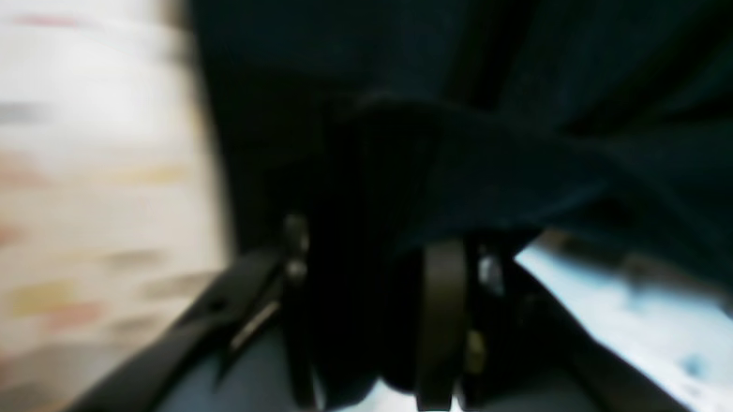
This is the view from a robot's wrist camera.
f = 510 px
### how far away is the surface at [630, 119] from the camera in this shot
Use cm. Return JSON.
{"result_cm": 15.9}

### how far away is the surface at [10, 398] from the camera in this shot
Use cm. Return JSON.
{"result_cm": 13.5}

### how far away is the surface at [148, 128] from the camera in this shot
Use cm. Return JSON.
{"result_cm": 14.4}

